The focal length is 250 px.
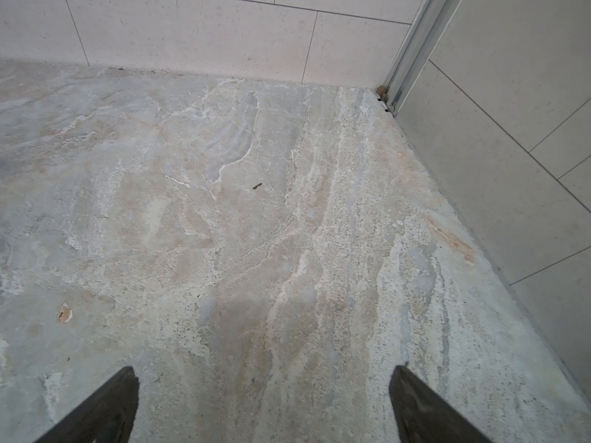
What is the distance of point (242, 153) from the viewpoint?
0.854 ft

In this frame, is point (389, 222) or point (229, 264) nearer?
point (229, 264)

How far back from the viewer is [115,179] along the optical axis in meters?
0.207

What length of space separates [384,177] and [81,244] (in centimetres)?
28.7

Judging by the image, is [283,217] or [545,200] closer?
[283,217]

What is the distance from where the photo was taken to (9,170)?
0.619ft

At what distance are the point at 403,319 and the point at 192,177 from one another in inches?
8.21

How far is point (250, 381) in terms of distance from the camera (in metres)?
0.145

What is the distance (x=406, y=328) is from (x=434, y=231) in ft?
0.340

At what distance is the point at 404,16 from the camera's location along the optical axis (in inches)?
14.88

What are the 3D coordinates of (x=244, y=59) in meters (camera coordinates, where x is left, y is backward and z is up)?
(0.076, -0.360, 0.218)

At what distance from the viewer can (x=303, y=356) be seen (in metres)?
0.161

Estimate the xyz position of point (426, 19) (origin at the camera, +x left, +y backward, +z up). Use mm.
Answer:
(-176, -376, 259)

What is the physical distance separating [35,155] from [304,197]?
0.252 metres

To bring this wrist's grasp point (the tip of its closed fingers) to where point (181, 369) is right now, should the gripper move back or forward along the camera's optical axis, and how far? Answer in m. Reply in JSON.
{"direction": "forward", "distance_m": 0.048}

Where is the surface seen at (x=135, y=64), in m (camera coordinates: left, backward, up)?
(0.222, -0.326, 0.204)

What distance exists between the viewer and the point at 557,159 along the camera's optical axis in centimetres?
26.4

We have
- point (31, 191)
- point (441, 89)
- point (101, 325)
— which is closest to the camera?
point (101, 325)

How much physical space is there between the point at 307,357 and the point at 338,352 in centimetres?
2.2

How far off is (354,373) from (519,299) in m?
0.231

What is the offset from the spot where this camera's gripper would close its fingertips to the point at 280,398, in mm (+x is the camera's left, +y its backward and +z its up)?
(-3, -52, -45)

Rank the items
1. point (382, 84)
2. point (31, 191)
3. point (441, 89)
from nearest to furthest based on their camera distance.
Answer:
point (31, 191) < point (441, 89) < point (382, 84)

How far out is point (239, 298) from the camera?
17.2cm

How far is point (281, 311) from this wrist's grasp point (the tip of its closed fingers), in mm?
83

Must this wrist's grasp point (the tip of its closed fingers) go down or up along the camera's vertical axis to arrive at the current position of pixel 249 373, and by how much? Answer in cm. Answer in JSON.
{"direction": "down", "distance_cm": 3.4}

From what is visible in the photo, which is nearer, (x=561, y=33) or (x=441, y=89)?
(x=561, y=33)

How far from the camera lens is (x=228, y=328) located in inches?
6.25
